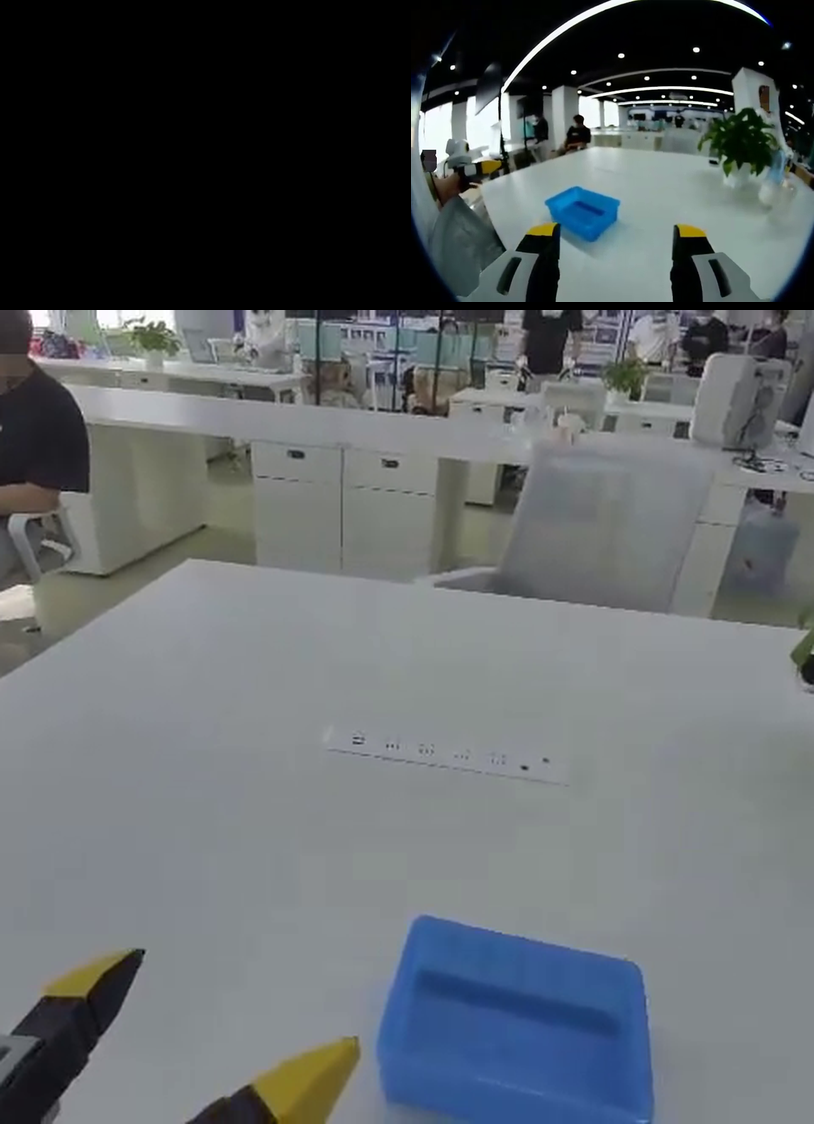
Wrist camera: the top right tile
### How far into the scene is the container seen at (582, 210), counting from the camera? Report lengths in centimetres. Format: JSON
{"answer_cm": 36}

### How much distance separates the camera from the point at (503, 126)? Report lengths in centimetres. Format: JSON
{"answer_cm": 297}

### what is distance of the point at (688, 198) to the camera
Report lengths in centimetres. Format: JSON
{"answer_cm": 40}

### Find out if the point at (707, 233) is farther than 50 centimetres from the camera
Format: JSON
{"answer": false}

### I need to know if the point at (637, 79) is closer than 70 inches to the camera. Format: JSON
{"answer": false}

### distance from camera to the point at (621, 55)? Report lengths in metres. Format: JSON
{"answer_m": 2.33}

